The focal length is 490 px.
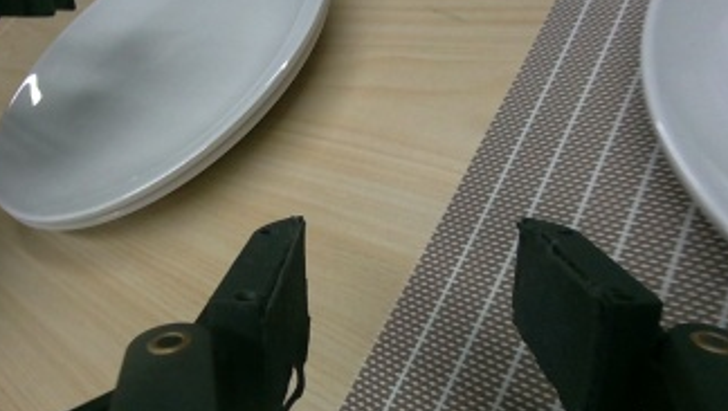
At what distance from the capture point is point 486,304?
0.134 m

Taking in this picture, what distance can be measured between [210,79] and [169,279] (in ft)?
0.356

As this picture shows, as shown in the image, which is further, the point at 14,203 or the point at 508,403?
the point at 14,203

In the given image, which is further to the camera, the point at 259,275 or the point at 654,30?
the point at 654,30

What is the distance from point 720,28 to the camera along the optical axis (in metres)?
0.139

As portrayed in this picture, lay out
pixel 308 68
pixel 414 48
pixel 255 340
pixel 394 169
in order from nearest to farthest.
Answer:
pixel 255 340 → pixel 394 169 → pixel 414 48 → pixel 308 68

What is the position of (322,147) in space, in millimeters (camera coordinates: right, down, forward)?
(-16, -23, 195)

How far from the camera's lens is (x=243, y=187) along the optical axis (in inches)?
7.92

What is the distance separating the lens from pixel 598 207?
137mm

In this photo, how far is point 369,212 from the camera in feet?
0.553

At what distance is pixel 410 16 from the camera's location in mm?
218

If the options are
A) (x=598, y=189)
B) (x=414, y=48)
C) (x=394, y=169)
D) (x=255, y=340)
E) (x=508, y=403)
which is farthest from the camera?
(x=414, y=48)

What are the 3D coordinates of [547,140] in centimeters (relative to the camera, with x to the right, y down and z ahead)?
(5.8, -2.1, 15.5)

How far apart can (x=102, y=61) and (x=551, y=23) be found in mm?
262

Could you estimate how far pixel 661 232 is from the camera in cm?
12.6

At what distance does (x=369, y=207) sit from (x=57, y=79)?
237 millimetres

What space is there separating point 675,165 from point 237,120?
0.145 metres

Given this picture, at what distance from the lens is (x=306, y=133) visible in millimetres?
203

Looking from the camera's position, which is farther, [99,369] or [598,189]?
[99,369]

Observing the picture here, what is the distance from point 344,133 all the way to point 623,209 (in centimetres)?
10.4

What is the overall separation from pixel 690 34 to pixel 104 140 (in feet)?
0.837

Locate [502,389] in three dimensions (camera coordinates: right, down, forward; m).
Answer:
(0.035, 0.047, 0.121)

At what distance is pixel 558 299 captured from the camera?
0.075m
